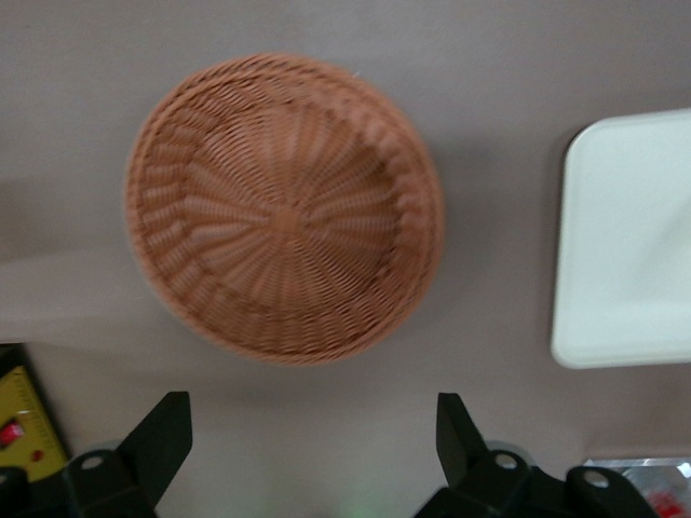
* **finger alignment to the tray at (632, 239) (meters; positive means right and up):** (+0.299, +0.035)
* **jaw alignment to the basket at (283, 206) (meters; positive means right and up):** (-0.050, +0.067)
